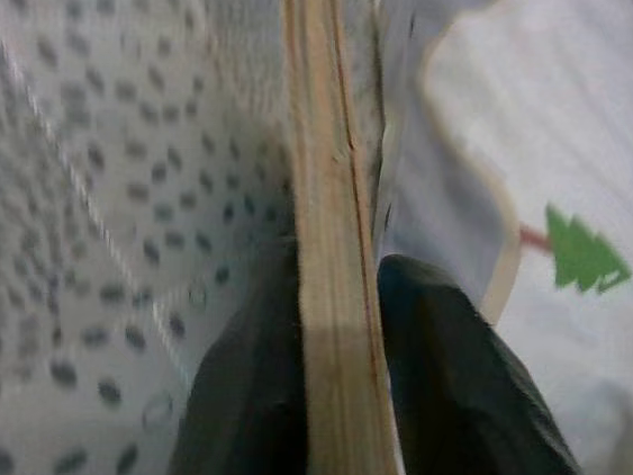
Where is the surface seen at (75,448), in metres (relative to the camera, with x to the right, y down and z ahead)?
(-0.058, 0.051, 0.109)

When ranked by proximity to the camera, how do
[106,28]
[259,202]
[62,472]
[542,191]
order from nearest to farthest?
1. [62,472]
2. [106,28]
3. [259,202]
4. [542,191]

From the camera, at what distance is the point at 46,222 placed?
0.392 ft

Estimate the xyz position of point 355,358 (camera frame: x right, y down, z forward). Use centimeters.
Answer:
(0.6, 1.8, 6.7)

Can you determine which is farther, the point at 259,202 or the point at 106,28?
the point at 259,202

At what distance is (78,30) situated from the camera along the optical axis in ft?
0.468

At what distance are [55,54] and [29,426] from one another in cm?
10.3

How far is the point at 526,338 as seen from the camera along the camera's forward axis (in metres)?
0.203

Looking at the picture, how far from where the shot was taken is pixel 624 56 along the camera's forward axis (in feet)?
0.848

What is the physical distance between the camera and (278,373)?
0.201 feet

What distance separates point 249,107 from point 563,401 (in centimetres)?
18.5

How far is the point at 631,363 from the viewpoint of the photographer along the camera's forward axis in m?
0.198

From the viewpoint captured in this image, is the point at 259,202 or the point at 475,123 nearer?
the point at 259,202

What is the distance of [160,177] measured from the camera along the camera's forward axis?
0.494 feet

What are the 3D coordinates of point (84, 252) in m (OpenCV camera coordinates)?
(-0.064, 0.004, 0.124)

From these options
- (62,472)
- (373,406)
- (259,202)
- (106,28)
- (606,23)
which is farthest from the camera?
(606,23)

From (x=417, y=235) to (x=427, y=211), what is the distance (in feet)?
0.053

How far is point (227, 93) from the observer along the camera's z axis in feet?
0.620

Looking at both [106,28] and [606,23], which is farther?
[606,23]

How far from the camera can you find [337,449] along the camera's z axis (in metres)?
0.063

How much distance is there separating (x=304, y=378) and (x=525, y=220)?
0.623 feet

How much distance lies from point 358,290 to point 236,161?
0.123m

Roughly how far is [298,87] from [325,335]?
1.81 inches
